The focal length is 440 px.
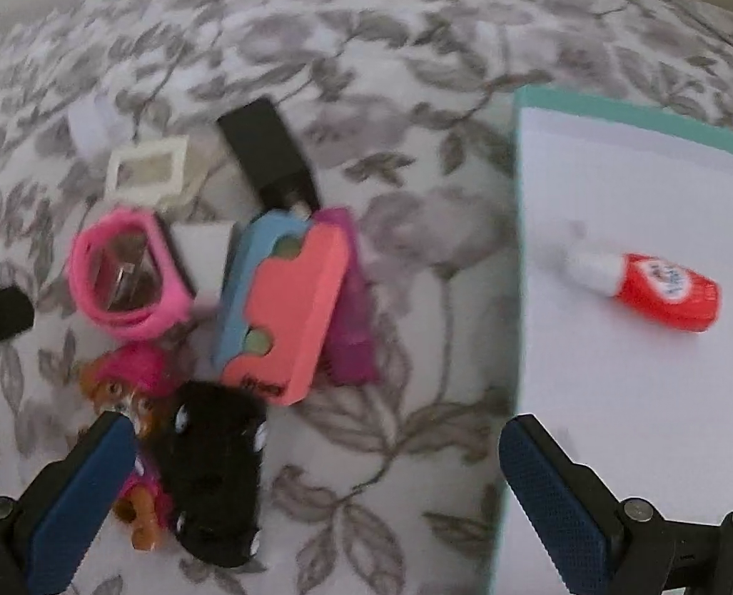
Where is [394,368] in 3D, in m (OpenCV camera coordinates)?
(0.011, 0.028, 0.174)

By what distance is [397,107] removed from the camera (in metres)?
0.23

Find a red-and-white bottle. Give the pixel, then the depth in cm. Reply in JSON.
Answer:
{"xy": [649, 285], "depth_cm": 15.2}

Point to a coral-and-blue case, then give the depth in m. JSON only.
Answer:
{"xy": [285, 297], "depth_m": 0.159}

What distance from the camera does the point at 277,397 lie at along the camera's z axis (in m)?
0.15

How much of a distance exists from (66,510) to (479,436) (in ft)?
0.46

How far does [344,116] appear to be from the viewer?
0.758 feet

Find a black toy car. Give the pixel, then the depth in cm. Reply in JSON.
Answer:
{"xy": [217, 476], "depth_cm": 13.5}

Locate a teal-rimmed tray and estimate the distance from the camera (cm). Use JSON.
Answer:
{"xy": [582, 390], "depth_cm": 15.9}

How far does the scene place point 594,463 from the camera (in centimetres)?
14.7

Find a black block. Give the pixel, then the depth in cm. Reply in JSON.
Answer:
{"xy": [265, 158], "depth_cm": 17.7}

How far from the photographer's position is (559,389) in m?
0.16

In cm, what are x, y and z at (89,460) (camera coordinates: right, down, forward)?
(-5.7, 3.5, 7.4)

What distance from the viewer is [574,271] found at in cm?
16.8

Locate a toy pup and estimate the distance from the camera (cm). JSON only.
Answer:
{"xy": [127, 392], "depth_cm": 14.6}

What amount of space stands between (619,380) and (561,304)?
0.04m

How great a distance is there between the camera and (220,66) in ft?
0.86

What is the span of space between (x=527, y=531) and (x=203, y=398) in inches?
5.06

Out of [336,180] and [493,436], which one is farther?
[336,180]

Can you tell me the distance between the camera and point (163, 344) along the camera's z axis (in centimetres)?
18.5

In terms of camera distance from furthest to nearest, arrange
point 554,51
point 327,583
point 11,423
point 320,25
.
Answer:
point 320,25 > point 554,51 > point 11,423 > point 327,583

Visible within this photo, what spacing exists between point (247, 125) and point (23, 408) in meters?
0.19

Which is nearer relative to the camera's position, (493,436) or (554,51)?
(493,436)
